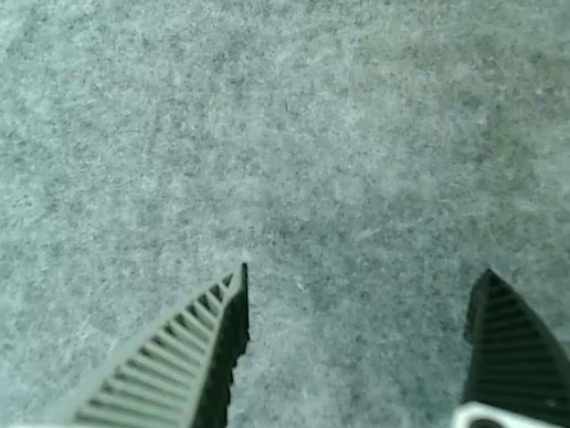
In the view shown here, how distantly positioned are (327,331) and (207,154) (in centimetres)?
5.6

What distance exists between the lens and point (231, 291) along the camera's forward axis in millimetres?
108

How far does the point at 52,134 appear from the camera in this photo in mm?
140

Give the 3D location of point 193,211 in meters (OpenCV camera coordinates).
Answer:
(-0.024, -0.001, 0.134)

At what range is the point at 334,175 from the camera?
132 mm

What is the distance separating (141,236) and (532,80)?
0.365ft

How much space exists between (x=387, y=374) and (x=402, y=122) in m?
0.07

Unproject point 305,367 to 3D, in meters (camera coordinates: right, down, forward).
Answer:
(0.005, 0.039, 0.128)

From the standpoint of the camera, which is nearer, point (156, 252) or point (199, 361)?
point (199, 361)

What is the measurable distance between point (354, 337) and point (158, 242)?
0.06 meters

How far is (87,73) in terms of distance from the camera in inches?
5.49

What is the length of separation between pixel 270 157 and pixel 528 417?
0.08m

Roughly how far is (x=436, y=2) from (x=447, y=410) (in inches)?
4.16

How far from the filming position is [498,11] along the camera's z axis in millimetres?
132

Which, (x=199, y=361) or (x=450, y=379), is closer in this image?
(x=199, y=361)

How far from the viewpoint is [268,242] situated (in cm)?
13.2

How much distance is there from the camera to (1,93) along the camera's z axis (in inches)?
5.57

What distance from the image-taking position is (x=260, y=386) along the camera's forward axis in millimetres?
129

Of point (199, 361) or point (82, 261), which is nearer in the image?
point (199, 361)

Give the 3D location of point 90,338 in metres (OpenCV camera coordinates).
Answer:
(-0.051, 0.032, 0.135)

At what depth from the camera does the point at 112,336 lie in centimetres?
13.4
